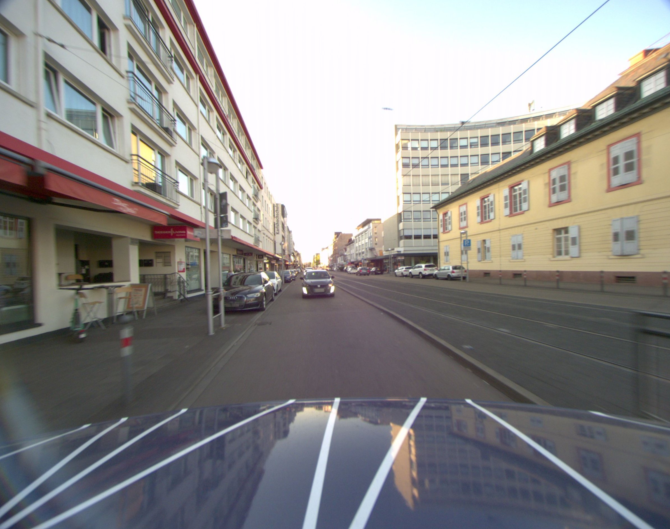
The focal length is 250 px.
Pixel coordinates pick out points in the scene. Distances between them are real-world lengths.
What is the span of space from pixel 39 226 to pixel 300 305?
8142 mm

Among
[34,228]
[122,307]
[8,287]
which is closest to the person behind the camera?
[8,287]

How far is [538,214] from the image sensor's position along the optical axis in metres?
18.7

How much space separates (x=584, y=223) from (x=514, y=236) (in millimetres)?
5350

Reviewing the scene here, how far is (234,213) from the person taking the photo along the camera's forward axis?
898 inches

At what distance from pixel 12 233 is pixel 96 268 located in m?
6.67

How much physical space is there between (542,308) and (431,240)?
39.4 m

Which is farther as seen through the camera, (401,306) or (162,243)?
(162,243)

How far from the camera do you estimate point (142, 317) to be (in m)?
8.21

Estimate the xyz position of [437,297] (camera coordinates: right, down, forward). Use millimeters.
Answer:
(4771, 1525, 11676)

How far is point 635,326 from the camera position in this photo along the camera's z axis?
573cm

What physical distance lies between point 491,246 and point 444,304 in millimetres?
17471

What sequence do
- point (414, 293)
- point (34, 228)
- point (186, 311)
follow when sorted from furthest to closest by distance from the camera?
point (414, 293) → point (186, 311) → point (34, 228)

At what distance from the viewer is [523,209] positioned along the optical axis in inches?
781

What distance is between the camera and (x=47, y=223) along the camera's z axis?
6.01 meters

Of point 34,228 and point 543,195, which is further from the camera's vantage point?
point 543,195

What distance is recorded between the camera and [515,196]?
21241mm

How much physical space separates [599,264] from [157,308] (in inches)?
914

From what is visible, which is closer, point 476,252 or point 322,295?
point 322,295

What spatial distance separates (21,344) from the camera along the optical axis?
17.5ft

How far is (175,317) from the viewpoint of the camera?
30.1 feet

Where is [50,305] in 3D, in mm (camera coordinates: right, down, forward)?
(-6608, 951, 5991)

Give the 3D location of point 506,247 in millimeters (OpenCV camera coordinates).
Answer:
(14833, -1475, 21773)
